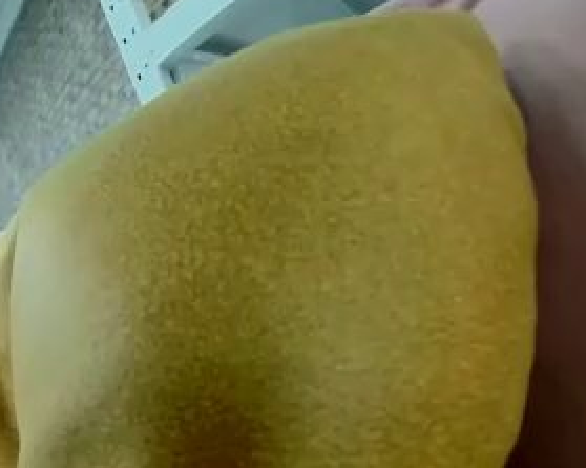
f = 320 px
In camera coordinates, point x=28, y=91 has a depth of 164.6 cm.
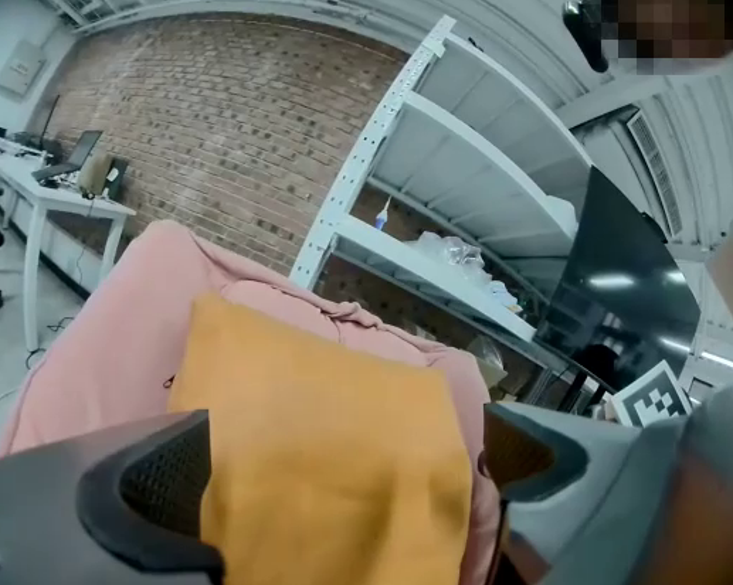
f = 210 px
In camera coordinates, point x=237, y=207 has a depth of 104.3 cm.
